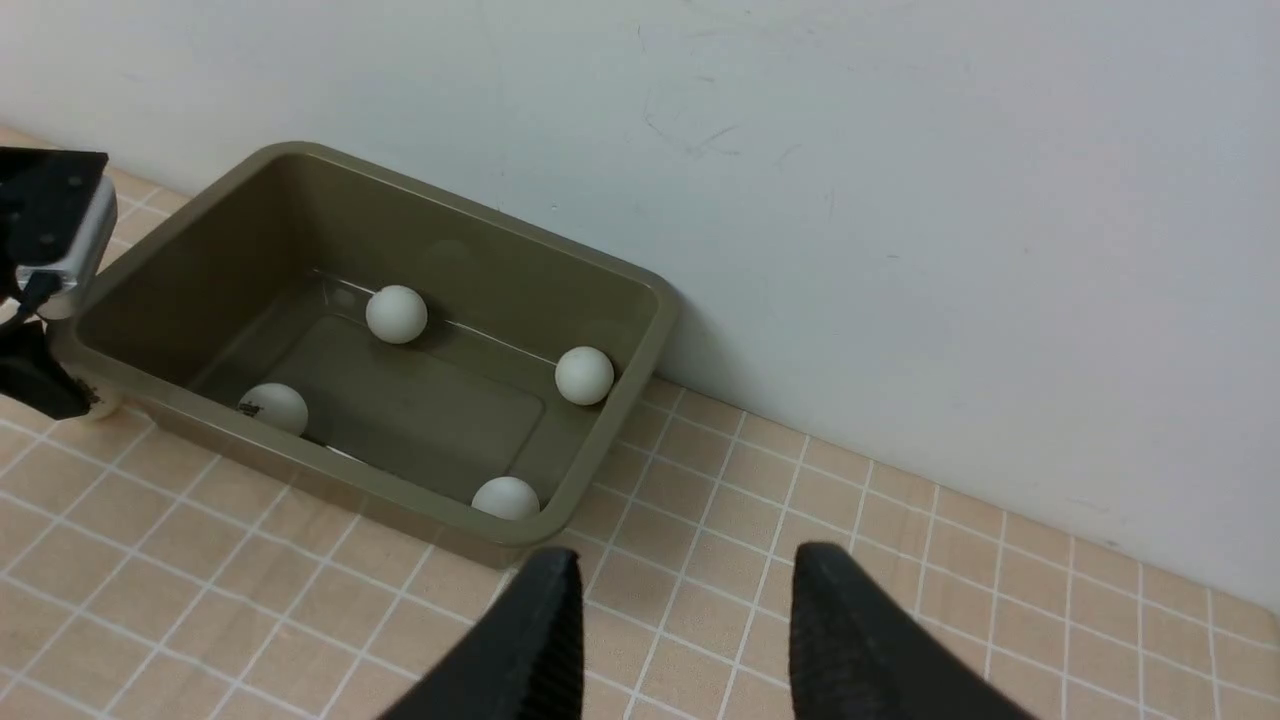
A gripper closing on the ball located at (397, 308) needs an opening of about 4.0 cm.
